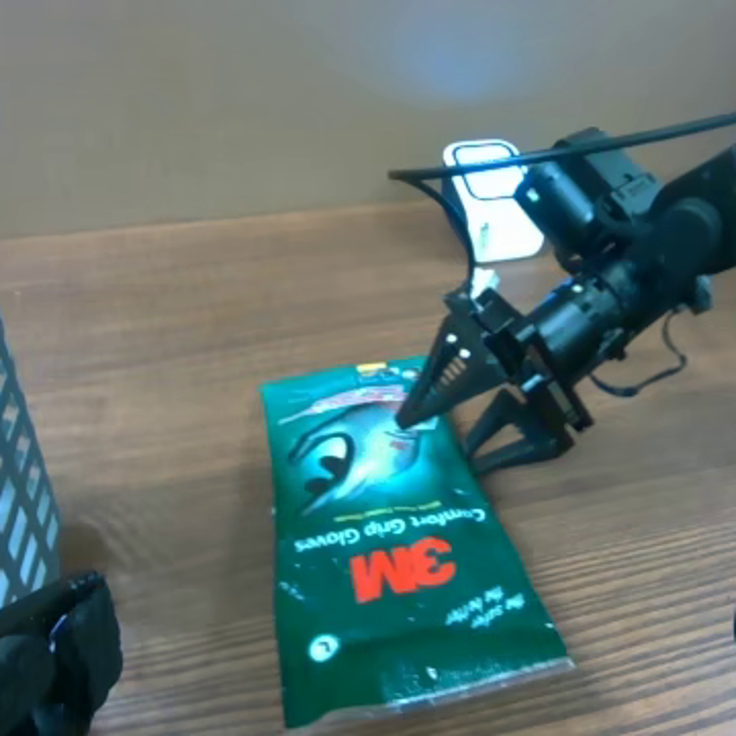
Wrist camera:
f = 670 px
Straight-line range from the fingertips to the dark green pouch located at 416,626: 262mm.
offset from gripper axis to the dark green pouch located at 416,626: Left: 12mm; down: 194mm.
